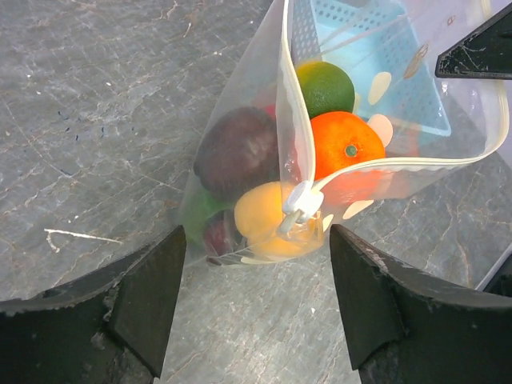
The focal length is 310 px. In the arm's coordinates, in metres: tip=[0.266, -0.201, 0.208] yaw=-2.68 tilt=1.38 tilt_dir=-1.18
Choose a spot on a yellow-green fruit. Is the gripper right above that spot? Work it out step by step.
Yellow-green fruit: pixel (326, 84)
Going straight down, the gripper lands at: (255, 231)
Error right in the image ≈ 0.071 m
Error up in the image ≈ 0.147 m
Image right, in the arm's axes = (cos(yaw), sin(yaw)) = (cos(-2.68), sin(-2.68)) = (-0.895, -0.445)
Image up, in the arm's axes = (-sin(yaw), cos(yaw)) = (0.445, -0.895)
Move = error right × image right + error up × image up = 0.071 × (-0.895, -0.445) + 0.147 × (0.445, -0.895) = (0.002, -0.163) m
Target = tip + move = (0.266, -0.201) + (0.002, -0.163) = (0.268, -0.364) m
Length of the move = √(0.002² + (-0.163)²) = 0.163 m
Lined up (within 0.02 m)? 0.163 ≥ 0.02, so no
